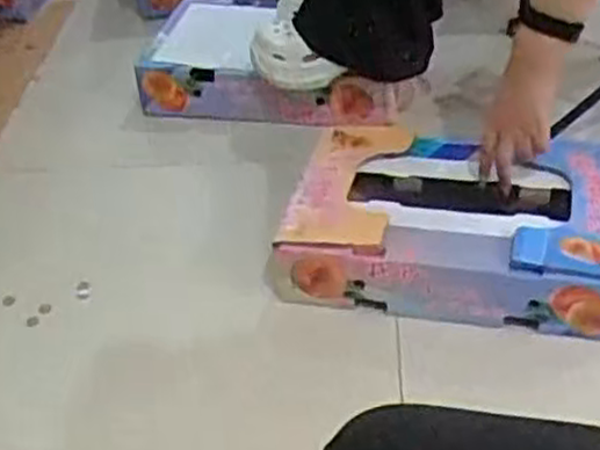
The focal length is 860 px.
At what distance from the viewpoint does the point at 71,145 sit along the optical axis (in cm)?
134.9

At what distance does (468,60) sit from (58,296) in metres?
0.722

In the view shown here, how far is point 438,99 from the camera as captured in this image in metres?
1.328

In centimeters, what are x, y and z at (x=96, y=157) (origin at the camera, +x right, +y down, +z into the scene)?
(-31.8, -10.7, 136.0)

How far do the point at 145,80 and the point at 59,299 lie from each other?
442mm

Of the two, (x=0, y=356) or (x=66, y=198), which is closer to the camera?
(x=0, y=356)

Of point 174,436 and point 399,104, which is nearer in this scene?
point 174,436

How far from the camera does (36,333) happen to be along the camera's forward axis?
3.449 ft

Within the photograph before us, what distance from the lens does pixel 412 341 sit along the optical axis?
98.6 centimetres

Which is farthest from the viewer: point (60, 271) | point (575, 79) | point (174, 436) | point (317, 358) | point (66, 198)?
point (575, 79)

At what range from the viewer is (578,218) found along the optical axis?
94.9cm

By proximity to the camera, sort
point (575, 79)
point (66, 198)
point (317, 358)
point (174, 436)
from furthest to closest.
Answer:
point (575, 79)
point (66, 198)
point (317, 358)
point (174, 436)

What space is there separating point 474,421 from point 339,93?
771mm

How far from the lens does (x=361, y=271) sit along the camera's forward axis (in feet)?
3.171

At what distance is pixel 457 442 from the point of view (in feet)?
1.888

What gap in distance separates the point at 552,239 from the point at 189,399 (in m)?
0.428

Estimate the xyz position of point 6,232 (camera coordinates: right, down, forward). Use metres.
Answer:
(-0.394, 0.010, 1.168)

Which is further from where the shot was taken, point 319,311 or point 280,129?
point 280,129

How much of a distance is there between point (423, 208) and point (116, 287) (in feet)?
1.278

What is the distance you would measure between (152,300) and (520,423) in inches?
23.49

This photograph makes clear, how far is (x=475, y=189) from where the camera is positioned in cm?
103.6

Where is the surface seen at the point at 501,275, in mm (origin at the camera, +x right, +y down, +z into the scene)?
(220, 55, 925)

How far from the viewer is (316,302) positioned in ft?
3.345
